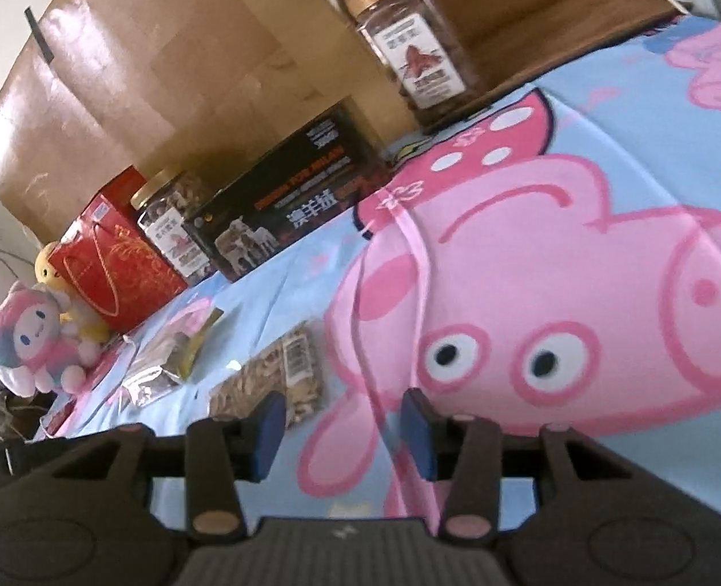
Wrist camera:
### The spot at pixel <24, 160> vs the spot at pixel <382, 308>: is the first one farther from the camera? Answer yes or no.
Yes

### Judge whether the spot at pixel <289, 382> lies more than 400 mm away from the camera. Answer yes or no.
No

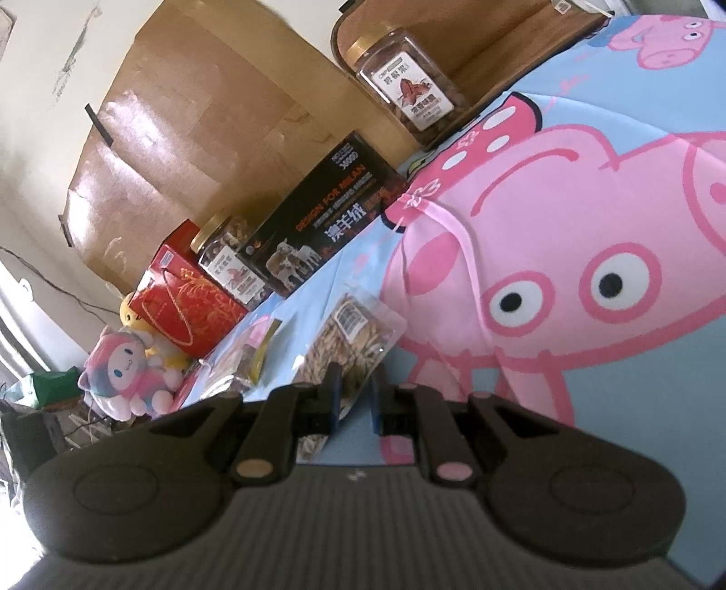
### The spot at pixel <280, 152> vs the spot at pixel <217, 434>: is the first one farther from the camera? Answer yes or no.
Yes

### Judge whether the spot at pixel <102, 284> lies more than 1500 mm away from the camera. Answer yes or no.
No

